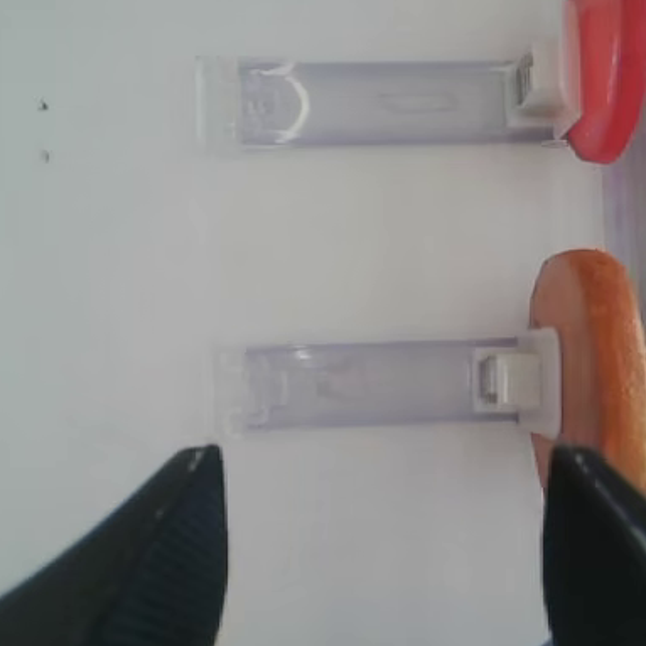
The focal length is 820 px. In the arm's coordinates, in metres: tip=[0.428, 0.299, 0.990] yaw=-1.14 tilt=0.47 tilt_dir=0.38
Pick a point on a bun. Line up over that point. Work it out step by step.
Bun: pixel (584, 292)
Going straight down, the gripper lands at: (365, 409)
Gap right in the picture ≈ 0.068 m
Gap up in the picture ≈ 0.039 m
Picture right, in the arm's axes = (cos(yaw), sin(yaw)) = (cos(-1.14), sin(-1.14)) = (0.418, -0.909)
Picture up, in the arm's axes = (-sin(yaw), cos(yaw)) = (0.909, 0.418)
Move = gap right · picture right + gap up · picture up = 0.068 · (0.418, -0.909) + 0.039 · (0.909, 0.418) = (0.064, -0.046) m
Target = tip + move = (0.428, 0.299) + (0.064, -0.046) = (0.492, 0.253) m
Length of the move = √(0.064² + (-0.046)²) = 0.079 m
Already lined up (within 0.02 m)? 0.079 ≥ 0.02, so no
